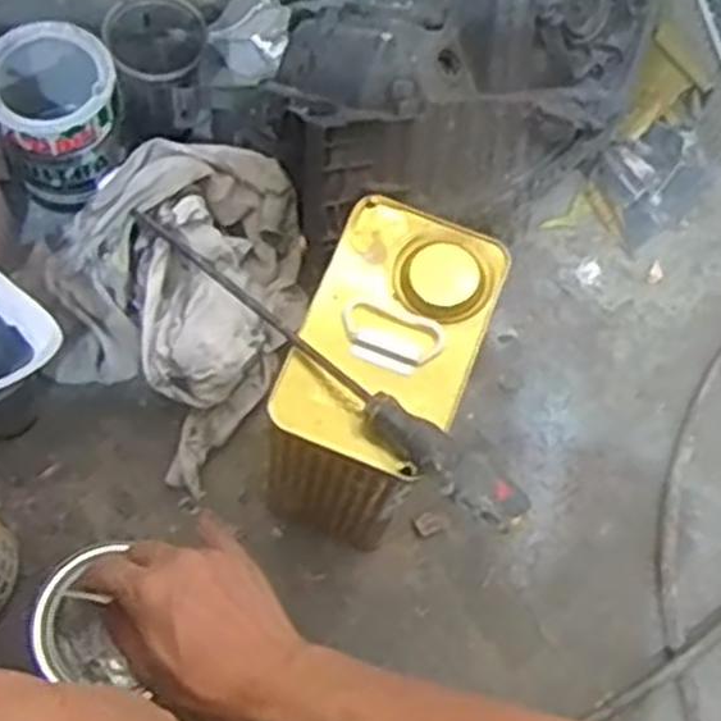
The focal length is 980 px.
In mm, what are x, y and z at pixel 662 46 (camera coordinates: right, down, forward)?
(292, -303, 957)

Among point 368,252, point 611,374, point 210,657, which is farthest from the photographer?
point 611,374

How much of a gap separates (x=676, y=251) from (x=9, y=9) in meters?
0.650

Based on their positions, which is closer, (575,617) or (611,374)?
(575,617)

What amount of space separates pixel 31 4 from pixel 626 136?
0.571 meters

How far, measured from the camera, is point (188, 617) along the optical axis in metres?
0.473

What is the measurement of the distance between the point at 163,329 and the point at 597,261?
1.341ft

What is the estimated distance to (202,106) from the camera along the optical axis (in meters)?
0.837

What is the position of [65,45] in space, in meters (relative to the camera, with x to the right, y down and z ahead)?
(-0.256, -0.274, 0.849)

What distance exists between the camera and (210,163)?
2.708 ft

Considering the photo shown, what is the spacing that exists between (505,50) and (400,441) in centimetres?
41.0

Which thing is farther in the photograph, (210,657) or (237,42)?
(237,42)

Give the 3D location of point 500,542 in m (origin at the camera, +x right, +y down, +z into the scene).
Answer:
(0.115, 0.150, 0.805)

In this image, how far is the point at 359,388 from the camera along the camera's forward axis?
578mm

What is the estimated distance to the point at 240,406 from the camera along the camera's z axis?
2.630 ft

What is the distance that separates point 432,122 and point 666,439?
0.338 metres

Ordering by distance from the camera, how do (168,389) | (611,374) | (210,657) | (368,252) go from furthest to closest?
(611,374), (168,389), (368,252), (210,657)

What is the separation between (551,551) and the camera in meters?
0.810

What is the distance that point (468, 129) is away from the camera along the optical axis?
0.814m

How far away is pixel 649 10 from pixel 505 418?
1.351 ft

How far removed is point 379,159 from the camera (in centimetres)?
80.7

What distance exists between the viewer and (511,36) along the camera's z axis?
815mm

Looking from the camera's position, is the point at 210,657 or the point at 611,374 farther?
the point at 611,374
